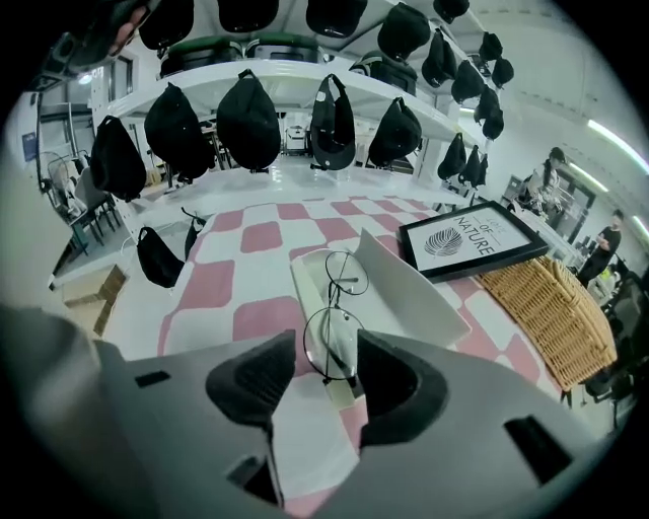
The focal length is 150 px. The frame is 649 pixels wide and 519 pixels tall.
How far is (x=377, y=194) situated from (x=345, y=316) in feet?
1.73

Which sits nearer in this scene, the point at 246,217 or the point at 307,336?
the point at 307,336

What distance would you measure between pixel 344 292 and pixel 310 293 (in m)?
0.04

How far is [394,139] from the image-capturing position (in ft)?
1.27

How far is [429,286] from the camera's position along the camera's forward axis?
111 mm

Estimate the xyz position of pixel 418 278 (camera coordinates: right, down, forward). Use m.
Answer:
(0.084, 0.019, 0.121)

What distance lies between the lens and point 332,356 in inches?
4.40

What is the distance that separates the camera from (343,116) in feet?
1.12

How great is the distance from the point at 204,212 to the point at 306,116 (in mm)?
4619

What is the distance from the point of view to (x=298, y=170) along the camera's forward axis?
28.59 inches

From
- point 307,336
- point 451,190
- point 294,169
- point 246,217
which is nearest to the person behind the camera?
point 307,336

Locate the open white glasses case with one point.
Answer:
(412, 295)

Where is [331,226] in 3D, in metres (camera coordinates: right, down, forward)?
(0.016, -0.058, 0.294)

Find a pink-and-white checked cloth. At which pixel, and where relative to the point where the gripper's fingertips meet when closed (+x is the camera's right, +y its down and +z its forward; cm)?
(254, 234), offset (-11.6, -9.2, 15.0)

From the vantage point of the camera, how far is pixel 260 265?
0.20 meters

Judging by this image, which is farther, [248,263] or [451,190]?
[451,190]

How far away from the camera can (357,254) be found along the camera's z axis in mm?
210

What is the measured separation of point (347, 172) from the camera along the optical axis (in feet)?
2.08

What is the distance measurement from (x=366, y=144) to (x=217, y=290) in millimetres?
3334

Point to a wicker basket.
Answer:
(557, 314)
